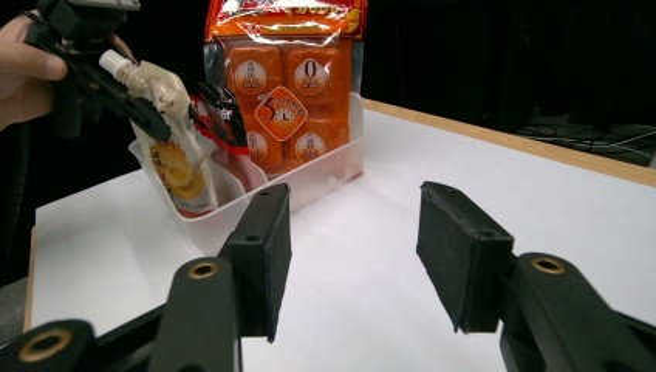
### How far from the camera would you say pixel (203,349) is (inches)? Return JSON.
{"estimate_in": 1.9}

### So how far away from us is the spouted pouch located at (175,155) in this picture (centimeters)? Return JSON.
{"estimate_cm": 30.7}

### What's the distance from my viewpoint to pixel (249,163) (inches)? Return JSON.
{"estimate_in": 12.7}

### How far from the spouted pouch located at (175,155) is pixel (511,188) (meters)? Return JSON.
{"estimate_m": 0.334}

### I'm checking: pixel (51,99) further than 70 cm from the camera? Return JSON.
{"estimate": false}

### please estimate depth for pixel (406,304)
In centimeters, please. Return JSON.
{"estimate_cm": 24.8}

